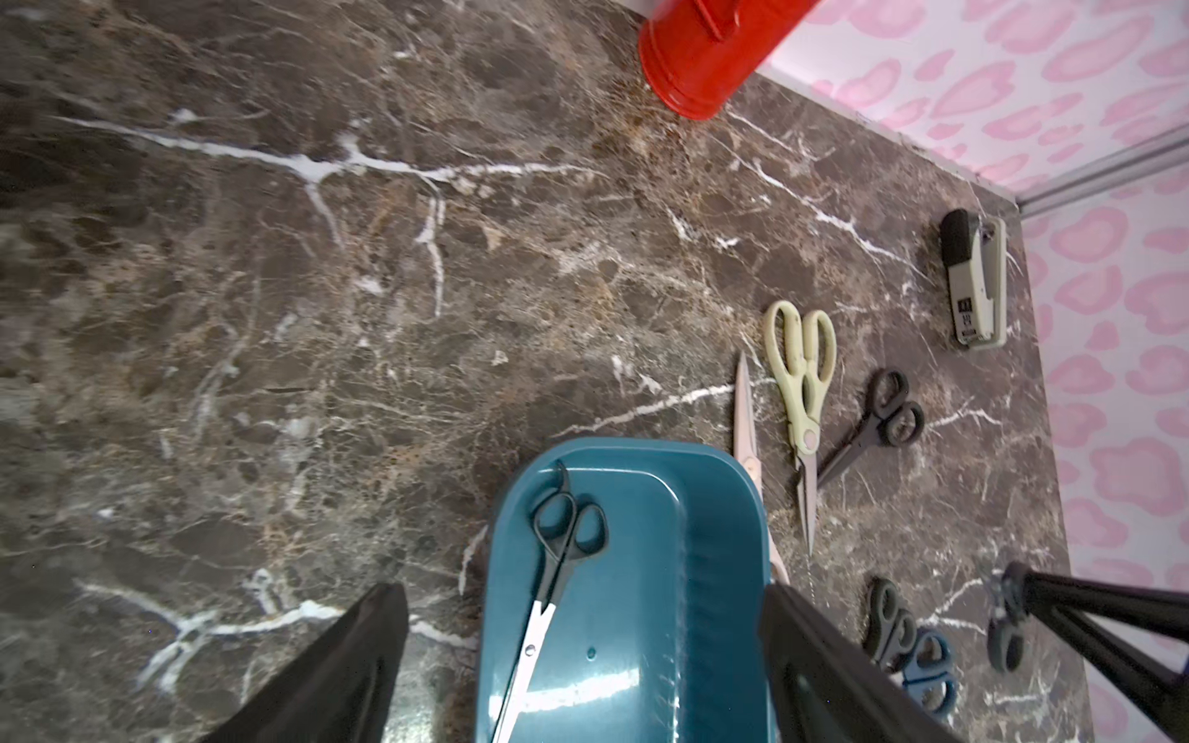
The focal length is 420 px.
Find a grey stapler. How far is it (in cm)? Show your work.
Pixel: (972, 236)
Edges: (973, 213), (973, 348)
Apparent span = 348 - 213 = 135 px
Physical span: about 14.7 cm
Depth = focal length * physical span / apparent span = 420 * 14.7 / 135 = 45.7 cm
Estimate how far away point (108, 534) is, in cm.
18.1
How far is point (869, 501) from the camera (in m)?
0.38
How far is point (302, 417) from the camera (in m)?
0.22
